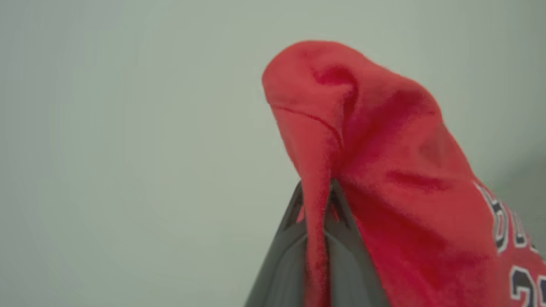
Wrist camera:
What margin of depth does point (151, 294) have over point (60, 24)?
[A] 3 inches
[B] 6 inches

A

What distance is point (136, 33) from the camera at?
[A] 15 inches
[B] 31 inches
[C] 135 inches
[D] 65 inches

A

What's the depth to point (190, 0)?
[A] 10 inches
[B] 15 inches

B

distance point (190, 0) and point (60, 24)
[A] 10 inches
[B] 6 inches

B

